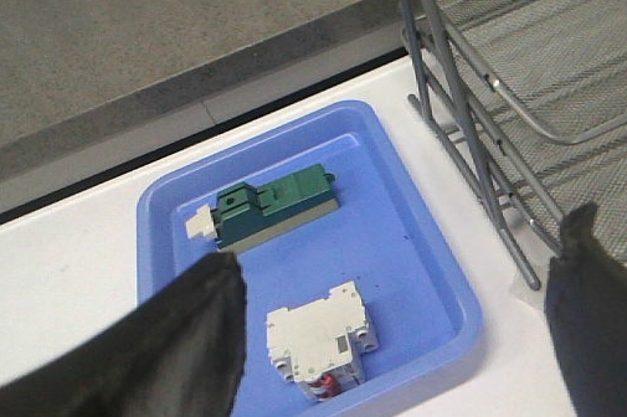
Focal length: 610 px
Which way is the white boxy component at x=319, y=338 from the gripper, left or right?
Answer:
left
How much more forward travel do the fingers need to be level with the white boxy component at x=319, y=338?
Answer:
0.269 metres
